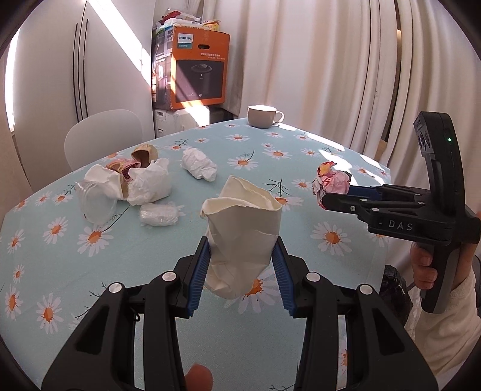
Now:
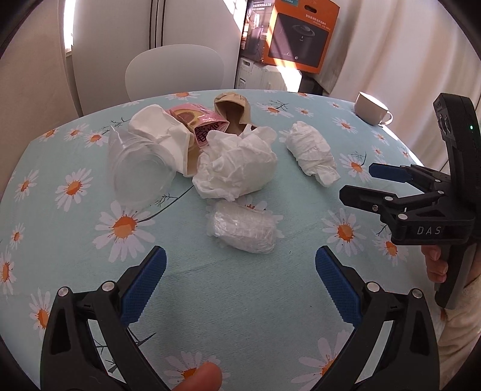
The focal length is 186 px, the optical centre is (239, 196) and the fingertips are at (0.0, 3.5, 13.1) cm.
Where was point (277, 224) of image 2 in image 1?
[180, 210]
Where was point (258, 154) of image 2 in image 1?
[154, 172]
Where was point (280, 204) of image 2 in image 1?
[181, 199]
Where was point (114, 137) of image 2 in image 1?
[78, 187]
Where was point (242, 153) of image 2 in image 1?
[145, 173]
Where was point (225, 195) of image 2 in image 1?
[143, 198]
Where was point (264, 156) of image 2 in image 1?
[159, 172]
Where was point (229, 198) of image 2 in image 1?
[145, 199]
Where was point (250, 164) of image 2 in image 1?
[150, 178]
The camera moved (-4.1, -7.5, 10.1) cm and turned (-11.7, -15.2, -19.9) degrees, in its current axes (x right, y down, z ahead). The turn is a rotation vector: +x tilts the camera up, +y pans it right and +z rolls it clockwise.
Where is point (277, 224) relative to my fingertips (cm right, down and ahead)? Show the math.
Same point in image 1: (180, 210)
Lens distortion: small
Corrected for the turn = (180, 210) rotated by (11.7, 15.2, 19.9) degrees = (235, 161)
Disparity in y = 161 - 224 = -63 px
Pixels from centre = 161 - 196 = -35 px
Depth = (focal length * move down - pixels from centre * move ahead) / disparity = (186 * (-7.5) - (-35) * 10.1) / (-63) = (-1395 - (-353.5)) / (-63) = -1041.5 / (-63) = 16.5 cm
Right of the camera = (x - centre x) * depth / focal length = (277 - 239) * 16.5 / 186 = 3.4 cm
Down from the camera = (y - centre y) * depth / focal length = (224 - 196) * 16.5 / 186 = 2.5 cm
From the fingertips = (right, down, depth) - fingertips = (3.4, 2.5, 16.5) - (0.0, 3.5, 13.1) = (3.4, -1.0, 3.4) cm
Between the fingers? no
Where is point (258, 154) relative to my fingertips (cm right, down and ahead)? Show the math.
Same point in image 1: (154, 172)
Lens distortion: too large to triangulate
Depth ≈ 13.5 cm
Right of the camera = (x - centre x) * depth / focal length = (258 - 239) * 13.5 / 186 = 1.4 cm
Down from the camera = (y - centre y) * depth / focal length = (154 - 196) * 13.5 / 186 = -3.0 cm
From the fingertips = (right, down, depth) - fingertips = (1.4, -3.0, 13.5) - (0.0, 3.5, 13.1) = (1.4, -6.5, 0.4) cm
Between the fingers? no
